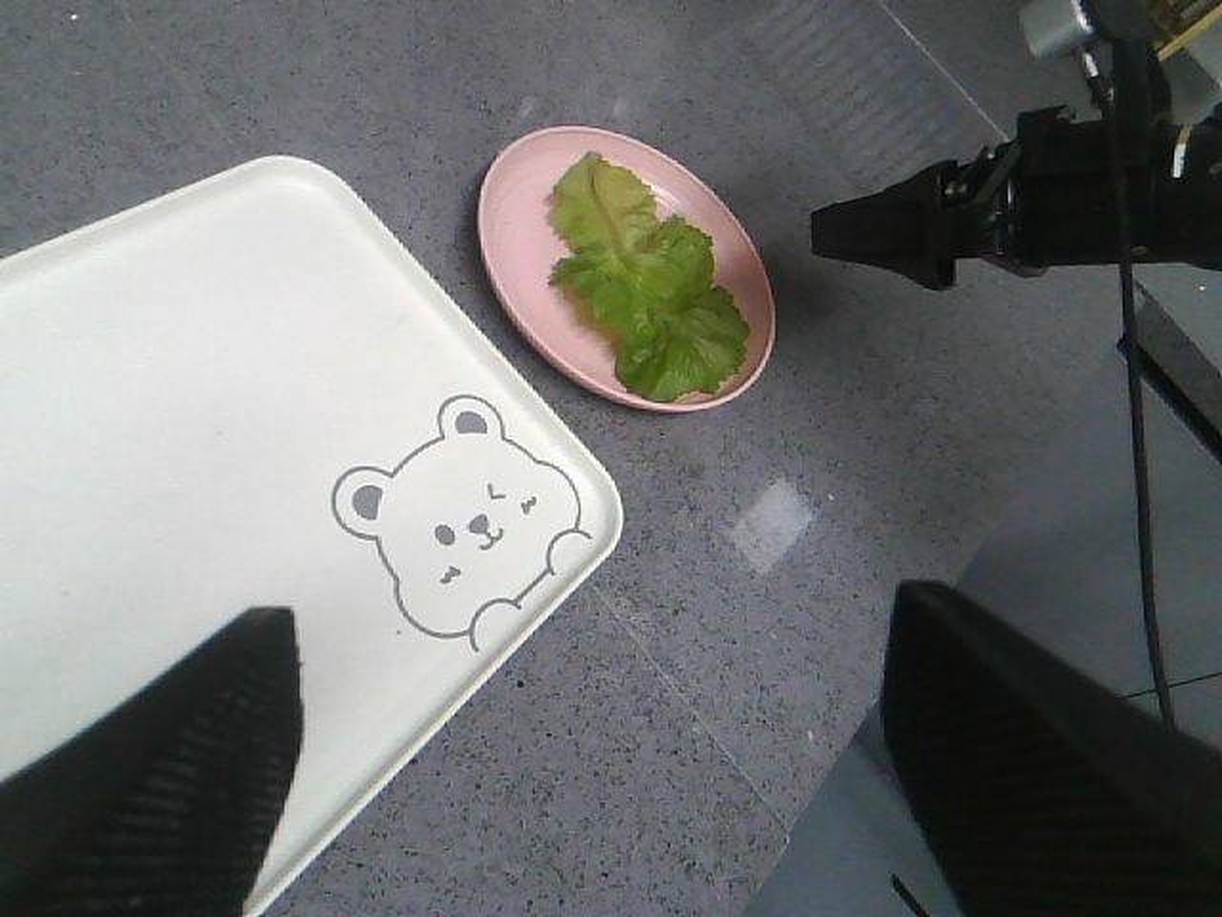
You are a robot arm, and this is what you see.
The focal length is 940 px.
[request] Give me a length estimate for the lettuce at pixel <638, 268>.
A: 29.3 centimeters
B: 16.2 centimeters
C: 5.0 centimeters
D: 9.0 centimeters
[reply] B
[request] Camera distance of the pink plate at pixel <520, 243>?
A: 54.2 centimeters
B: 26.3 centimeters
[reply] A
[request] how far away is the pink plate at pixel <520, 243> from the lettuce at pixel <638, 268>
A: 7.2 centimeters
B: 25.2 centimeters
C: 16.5 centimeters
D: 10.9 centimeters
[reply] A
